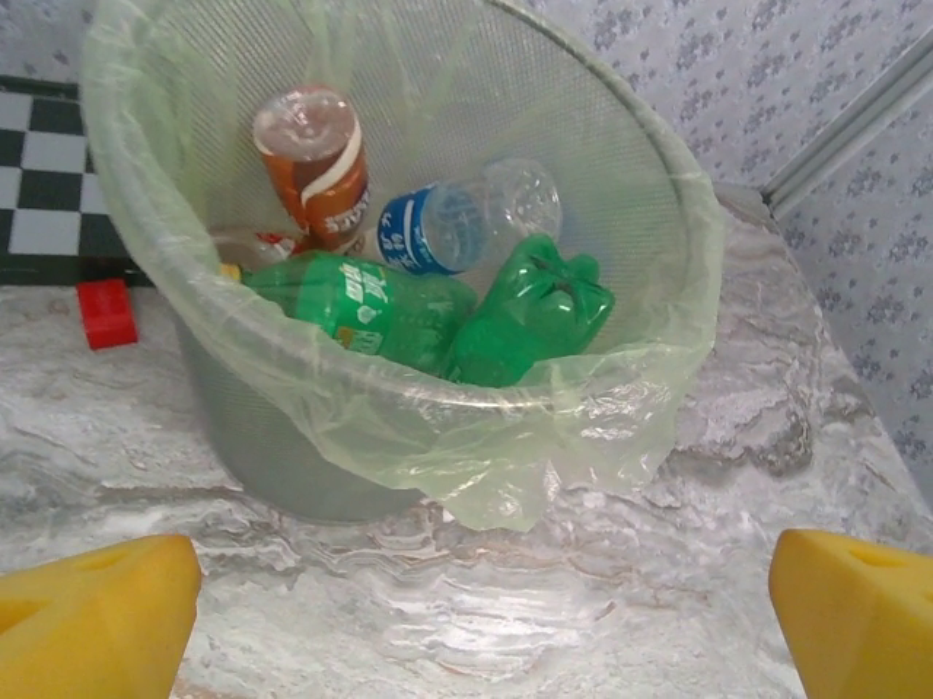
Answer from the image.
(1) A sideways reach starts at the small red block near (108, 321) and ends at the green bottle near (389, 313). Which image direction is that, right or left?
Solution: right
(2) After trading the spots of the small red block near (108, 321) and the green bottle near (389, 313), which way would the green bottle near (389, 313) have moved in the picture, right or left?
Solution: left
